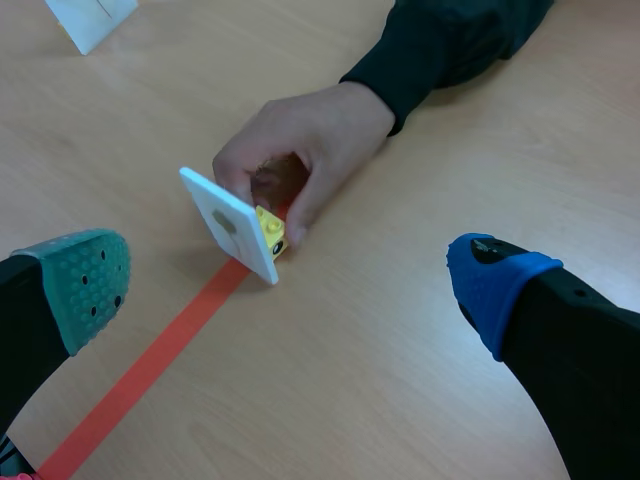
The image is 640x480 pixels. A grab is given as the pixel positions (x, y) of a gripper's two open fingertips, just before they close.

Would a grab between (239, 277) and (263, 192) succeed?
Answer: Yes

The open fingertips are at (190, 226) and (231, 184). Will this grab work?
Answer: Yes

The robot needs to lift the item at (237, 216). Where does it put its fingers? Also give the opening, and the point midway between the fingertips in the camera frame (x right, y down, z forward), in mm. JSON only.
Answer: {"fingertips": [[204, 243], [250, 190]], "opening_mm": 45, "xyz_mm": [-62, -14, 249]}

